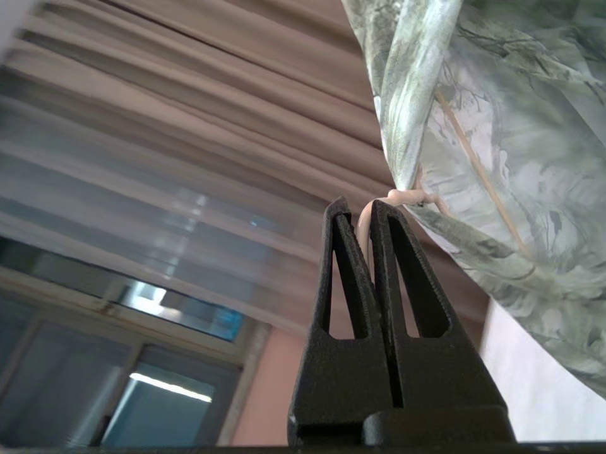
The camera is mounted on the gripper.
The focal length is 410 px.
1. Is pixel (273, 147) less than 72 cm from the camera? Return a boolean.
False
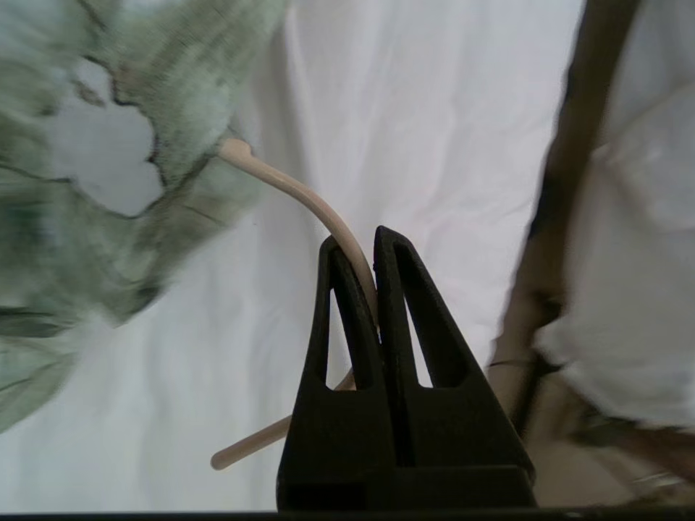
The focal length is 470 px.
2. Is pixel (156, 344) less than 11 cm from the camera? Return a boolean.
False
